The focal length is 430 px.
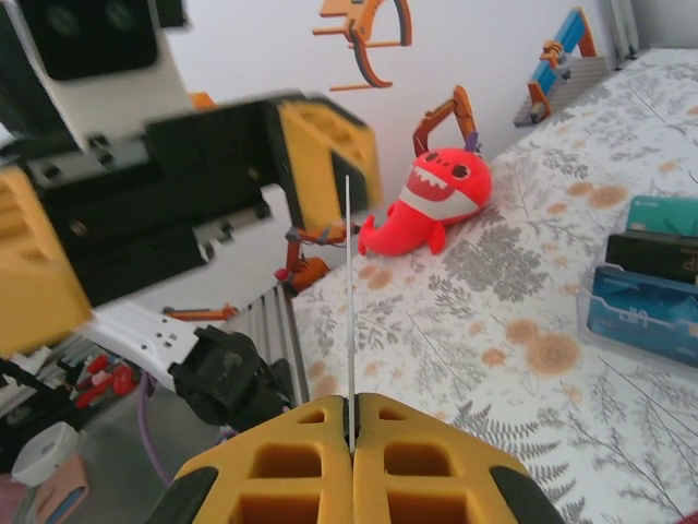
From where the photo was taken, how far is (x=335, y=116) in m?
0.183

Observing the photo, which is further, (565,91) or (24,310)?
(565,91)

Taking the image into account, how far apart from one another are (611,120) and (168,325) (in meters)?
0.636

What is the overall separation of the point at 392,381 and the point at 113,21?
1.362 feet

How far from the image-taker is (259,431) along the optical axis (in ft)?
0.245

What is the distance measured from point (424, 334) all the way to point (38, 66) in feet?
1.418

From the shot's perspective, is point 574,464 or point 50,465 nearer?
point 574,464

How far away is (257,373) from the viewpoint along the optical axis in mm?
506

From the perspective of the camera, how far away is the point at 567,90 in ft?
2.520

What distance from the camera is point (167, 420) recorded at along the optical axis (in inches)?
26.40

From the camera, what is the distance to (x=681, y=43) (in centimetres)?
69.0

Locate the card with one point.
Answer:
[349, 295]

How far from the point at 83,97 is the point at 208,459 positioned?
15.6cm

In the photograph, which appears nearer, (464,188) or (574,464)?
(574,464)

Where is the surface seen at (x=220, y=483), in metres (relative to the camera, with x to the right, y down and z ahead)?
(-0.018, 0.031, 0.059)

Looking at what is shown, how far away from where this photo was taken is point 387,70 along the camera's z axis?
0.683 m

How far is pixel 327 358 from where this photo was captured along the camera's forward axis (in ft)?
1.870

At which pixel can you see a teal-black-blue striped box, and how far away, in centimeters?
(651, 278), 33.7 centimeters

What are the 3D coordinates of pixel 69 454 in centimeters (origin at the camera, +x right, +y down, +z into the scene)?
(-49.1, 33.8, 74.4)
